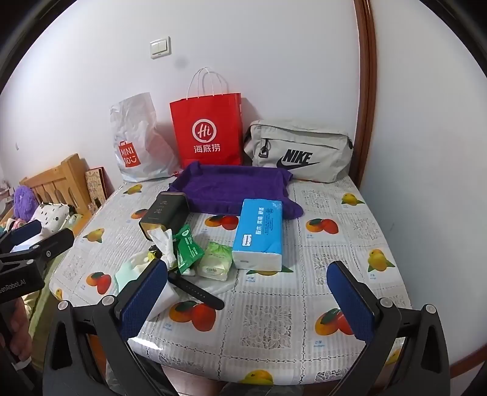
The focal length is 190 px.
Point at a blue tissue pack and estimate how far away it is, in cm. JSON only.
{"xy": [257, 244], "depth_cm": 32.5}
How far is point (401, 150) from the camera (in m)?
0.44
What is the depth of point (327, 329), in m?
0.24
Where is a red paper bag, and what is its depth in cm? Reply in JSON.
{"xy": [207, 122], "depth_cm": 57.3}
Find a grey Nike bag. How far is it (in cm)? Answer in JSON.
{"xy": [313, 153], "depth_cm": 56.2}
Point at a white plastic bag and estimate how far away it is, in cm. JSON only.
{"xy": [144, 156], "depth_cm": 56.2}
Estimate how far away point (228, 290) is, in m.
0.31
